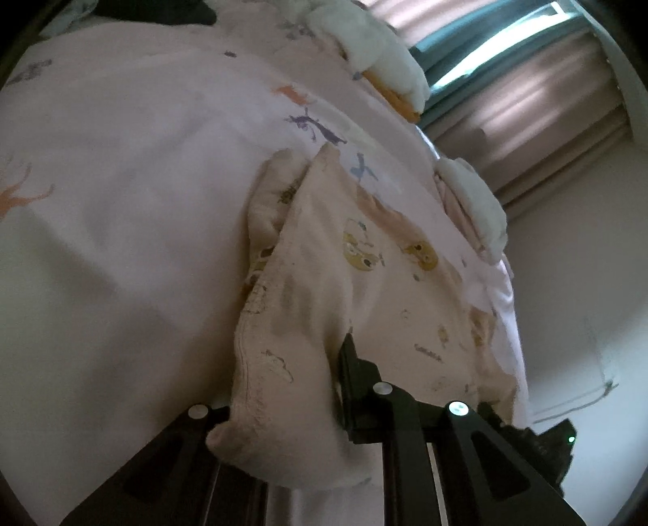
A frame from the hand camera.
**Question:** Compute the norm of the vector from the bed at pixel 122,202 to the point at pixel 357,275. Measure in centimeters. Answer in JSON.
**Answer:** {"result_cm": 12.5}

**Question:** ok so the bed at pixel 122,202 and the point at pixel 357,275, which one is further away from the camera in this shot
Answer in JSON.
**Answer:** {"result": "point at pixel 357,275"}

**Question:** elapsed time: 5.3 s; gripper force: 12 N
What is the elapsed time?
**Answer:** 5.3 s

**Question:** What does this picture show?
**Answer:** A black robotic gripper is at the edge of a cream patterned piece of fabric lying on a bed with a pale, animal-print sheet.

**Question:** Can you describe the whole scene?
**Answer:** A black gripper reaches over a bed covered with a pale sheet printed with small animal shapes, where a cream cloth with a faded pattern lies. Curtains hang in front of a bright window in the upper right, next to a plain light-coloured wall. The view is tilted.

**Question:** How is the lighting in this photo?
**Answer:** Dim, with bright light at the window

